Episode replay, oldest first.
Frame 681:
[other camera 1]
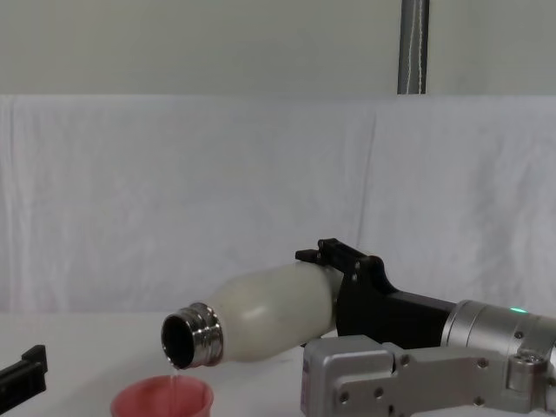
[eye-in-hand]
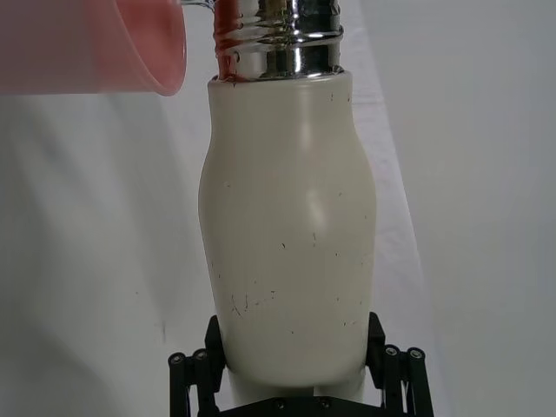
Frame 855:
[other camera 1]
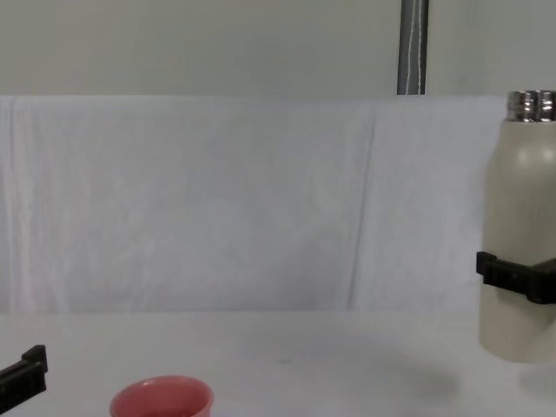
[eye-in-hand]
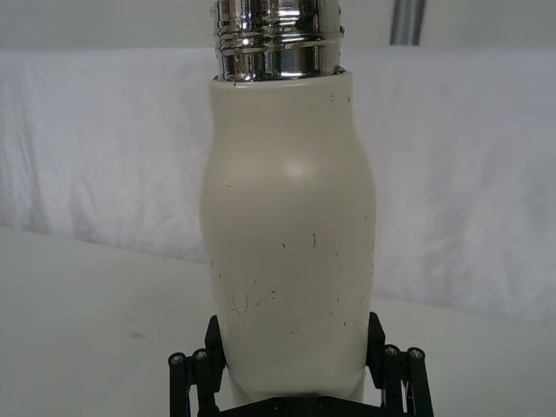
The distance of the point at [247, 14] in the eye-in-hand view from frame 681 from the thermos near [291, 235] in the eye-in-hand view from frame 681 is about 0.064 m.
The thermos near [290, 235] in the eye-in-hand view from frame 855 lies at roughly 0.107 m from the camera.
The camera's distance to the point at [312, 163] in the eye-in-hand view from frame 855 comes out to 0.103 m.
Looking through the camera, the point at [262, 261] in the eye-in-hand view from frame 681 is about 0.112 m away.
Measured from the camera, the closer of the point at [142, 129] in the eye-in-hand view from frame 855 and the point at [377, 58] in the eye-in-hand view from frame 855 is the point at [377, 58] in the eye-in-hand view from frame 855.
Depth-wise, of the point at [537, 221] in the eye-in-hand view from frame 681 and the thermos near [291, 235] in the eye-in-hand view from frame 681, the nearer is the thermos near [291, 235] in the eye-in-hand view from frame 681.
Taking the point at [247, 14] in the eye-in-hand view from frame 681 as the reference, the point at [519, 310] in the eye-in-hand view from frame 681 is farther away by 0.446 m.
